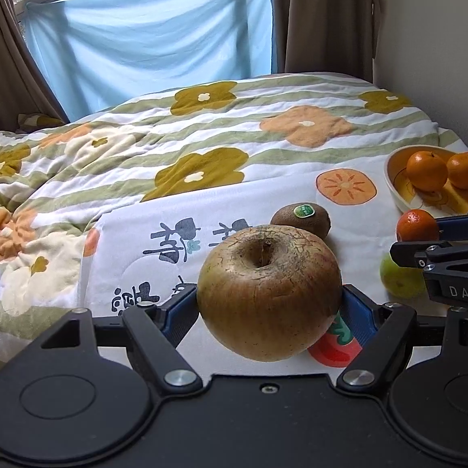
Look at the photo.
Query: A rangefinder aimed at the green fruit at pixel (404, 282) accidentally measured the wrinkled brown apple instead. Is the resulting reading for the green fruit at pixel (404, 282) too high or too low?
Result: too low
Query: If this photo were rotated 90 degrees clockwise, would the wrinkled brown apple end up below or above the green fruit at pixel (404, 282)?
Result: above
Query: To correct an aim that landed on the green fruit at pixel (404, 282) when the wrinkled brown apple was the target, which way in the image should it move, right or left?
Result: left
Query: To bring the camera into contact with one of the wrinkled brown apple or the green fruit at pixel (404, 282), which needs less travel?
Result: the wrinkled brown apple
